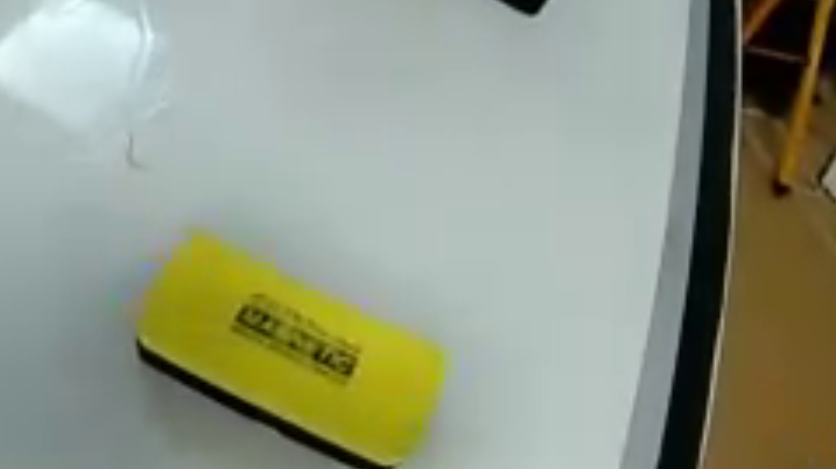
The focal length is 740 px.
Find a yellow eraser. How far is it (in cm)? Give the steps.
Pixel: (267, 344)
Edge pixels: (150, 287), (424, 421)
Size in the image = sqrt((424 - 150)^2 + (421 - 287)^2) = 305 px
Real size: about 10.9 cm
Distance from the camera = focal length * real size / size in the image = 740 * 10.9 / 305 = 26.4 cm
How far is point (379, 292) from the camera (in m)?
0.308
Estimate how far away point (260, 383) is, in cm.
24.3
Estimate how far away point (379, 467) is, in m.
0.245
